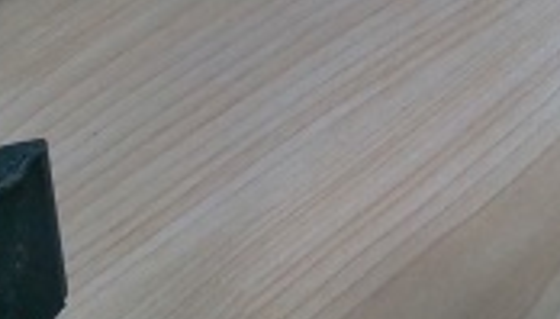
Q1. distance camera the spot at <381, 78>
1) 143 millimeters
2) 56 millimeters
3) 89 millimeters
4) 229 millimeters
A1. 4)

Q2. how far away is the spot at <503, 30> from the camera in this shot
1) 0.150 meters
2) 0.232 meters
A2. 2)

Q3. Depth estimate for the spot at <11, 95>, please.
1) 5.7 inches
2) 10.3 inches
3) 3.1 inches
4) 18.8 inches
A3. 2)

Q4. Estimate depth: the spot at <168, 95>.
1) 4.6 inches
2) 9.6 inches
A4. 2)

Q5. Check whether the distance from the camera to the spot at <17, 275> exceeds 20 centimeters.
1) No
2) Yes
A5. 1)

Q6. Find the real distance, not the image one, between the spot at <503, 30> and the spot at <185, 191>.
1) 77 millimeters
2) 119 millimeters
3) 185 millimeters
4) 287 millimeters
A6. 2)

